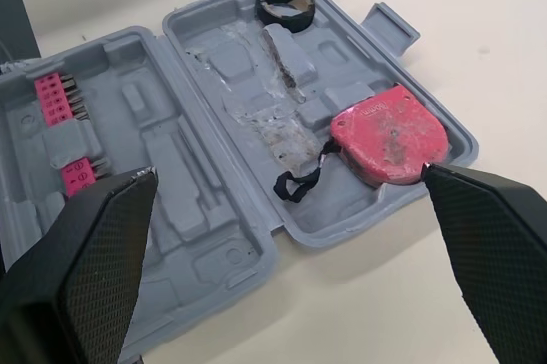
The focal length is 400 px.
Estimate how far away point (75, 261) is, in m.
0.061
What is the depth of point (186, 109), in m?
0.241
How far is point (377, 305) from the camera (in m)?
0.188
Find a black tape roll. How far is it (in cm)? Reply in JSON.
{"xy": [284, 5], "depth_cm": 30.5}
